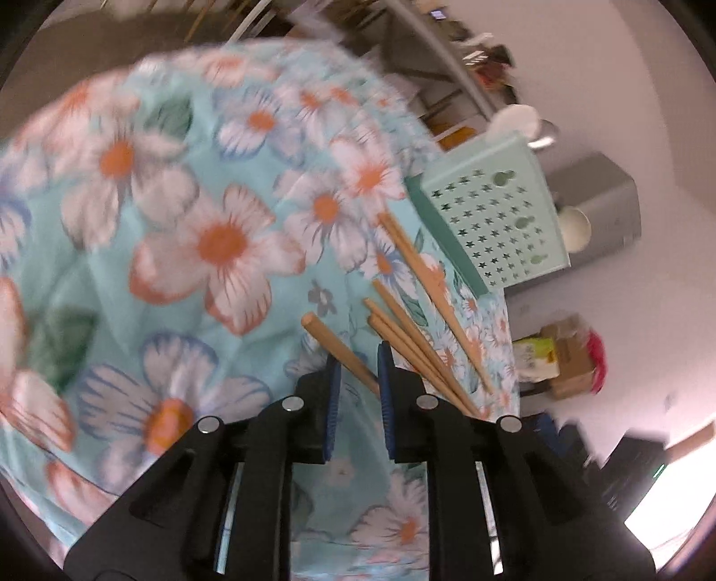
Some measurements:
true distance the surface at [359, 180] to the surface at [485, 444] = 18.2 centimetres.
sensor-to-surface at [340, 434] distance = 10.9 centimetres.
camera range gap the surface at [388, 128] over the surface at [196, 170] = 17.7 centimetres.
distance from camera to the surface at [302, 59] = 21.9 centimetres.
